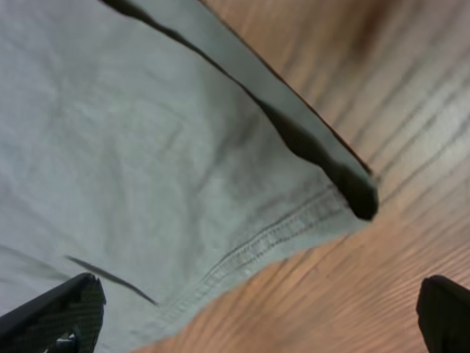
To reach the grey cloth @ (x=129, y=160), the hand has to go left.
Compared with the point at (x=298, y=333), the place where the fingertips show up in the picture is higher.
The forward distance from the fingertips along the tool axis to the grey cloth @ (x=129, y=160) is 89 millimeters.
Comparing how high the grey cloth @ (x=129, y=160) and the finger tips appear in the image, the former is higher.
